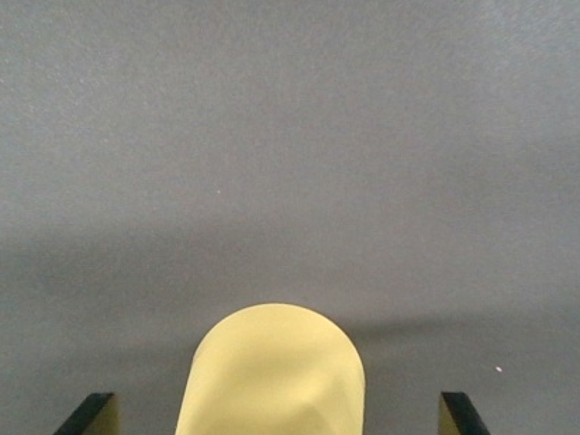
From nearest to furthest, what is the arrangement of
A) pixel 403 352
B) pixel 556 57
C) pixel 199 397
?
pixel 199 397
pixel 556 57
pixel 403 352

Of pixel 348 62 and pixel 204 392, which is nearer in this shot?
pixel 204 392

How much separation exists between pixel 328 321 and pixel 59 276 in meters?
0.115

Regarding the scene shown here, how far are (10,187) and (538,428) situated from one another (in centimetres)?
25.1

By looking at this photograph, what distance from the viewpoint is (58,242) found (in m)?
0.229

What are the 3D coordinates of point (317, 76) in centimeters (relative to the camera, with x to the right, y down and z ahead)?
(1.1, -5.5, 21.4)

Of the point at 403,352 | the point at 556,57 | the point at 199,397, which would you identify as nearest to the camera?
the point at 199,397

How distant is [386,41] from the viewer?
0.691 ft

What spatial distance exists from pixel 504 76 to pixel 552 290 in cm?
9.2

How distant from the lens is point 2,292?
0.234 meters

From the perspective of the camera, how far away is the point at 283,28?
0.691 ft

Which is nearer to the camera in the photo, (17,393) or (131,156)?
(131,156)

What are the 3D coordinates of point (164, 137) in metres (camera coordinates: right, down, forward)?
(-0.050, -0.032, 0.220)

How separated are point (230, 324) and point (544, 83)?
0.159 metres

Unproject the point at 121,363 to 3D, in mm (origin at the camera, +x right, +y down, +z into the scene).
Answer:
(-73, 64, 239)

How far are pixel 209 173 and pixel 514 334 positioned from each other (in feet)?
0.482

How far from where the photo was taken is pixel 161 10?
0.210 metres

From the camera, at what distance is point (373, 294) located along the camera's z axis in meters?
0.230

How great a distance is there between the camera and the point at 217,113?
0.217m

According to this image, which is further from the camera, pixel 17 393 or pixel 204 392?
pixel 17 393

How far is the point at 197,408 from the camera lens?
0.181 m

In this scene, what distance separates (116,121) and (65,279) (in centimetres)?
7.1

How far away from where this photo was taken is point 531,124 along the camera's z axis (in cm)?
21.5
